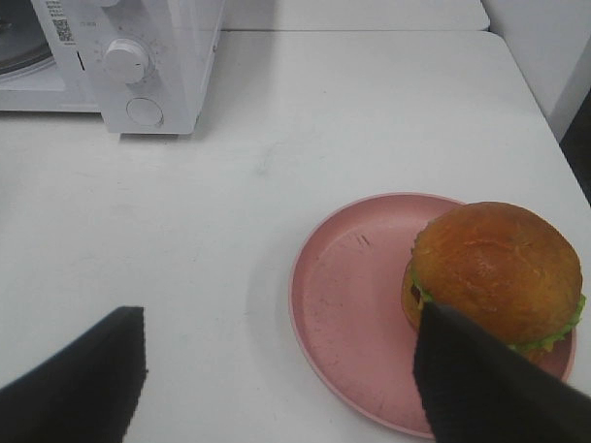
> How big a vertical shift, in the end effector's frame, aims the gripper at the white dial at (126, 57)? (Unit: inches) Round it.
2in up
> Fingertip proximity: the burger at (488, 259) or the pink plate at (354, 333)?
the burger
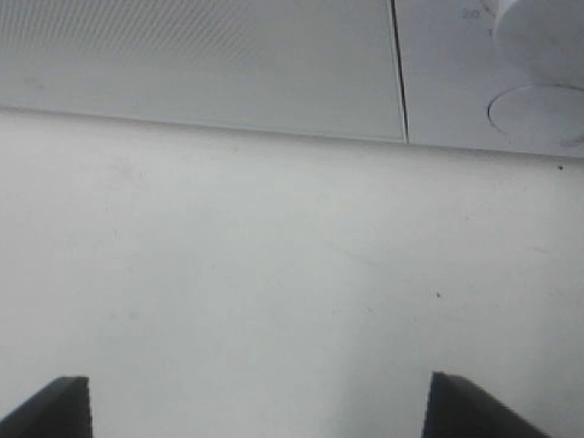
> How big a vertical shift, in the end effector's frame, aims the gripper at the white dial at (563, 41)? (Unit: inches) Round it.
3in up
